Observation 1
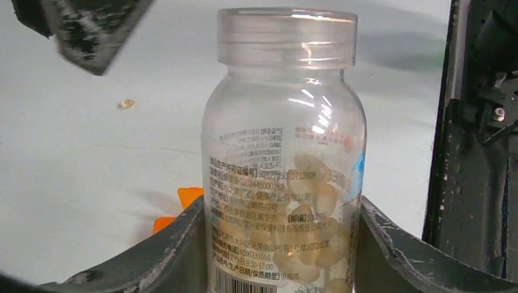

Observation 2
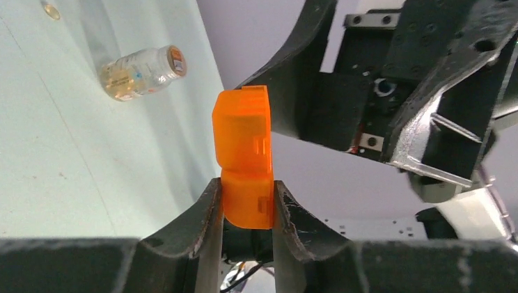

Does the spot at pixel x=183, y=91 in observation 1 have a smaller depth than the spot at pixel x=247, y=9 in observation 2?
yes
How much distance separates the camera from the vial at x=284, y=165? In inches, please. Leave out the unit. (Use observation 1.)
3.9
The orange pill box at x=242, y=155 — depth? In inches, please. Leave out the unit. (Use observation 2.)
4.7
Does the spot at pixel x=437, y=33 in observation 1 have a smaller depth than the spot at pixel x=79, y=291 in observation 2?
no
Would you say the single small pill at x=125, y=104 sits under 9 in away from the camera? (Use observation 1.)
no
